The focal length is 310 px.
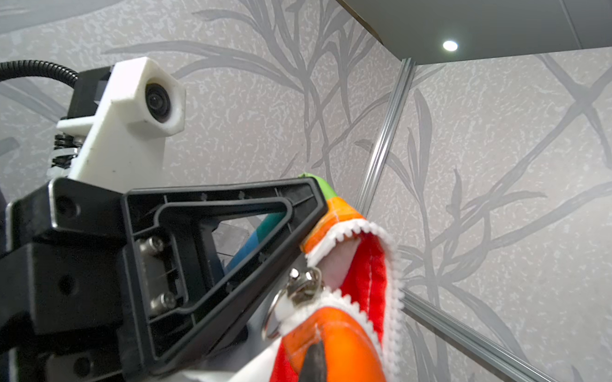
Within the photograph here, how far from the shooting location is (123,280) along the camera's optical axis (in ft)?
0.40

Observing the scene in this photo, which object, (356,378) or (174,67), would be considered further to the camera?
(174,67)

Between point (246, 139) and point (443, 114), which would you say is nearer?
point (246, 139)

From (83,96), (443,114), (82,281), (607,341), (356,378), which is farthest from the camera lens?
(443,114)

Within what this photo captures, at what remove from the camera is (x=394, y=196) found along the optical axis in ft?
2.68

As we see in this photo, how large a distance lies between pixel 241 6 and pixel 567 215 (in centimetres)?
69.9

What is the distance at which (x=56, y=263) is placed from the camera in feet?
0.35

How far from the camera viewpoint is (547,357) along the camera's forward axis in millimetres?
502

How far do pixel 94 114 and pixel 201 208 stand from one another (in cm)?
7.8

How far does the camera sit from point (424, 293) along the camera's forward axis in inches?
27.17

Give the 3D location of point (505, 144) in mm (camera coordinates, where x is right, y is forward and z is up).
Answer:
(418, 625, 90)

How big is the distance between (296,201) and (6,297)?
9.3 cm

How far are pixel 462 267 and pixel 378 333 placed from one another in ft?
2.02

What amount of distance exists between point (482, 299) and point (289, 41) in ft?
2.08

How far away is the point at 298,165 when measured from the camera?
0.75 m

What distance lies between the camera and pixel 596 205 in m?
0.49

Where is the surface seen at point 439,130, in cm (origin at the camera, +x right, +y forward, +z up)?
(33.4, 75.5, 14.0)

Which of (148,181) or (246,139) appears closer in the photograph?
(148,181)

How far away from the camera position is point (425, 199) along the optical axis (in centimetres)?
74.3

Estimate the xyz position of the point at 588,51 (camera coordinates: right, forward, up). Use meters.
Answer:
(0.526, 0.544, 0.244)

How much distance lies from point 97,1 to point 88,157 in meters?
0.49

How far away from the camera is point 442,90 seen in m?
0.78

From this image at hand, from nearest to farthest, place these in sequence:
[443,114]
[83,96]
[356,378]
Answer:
[356,378] < [83,96] < [443,114]
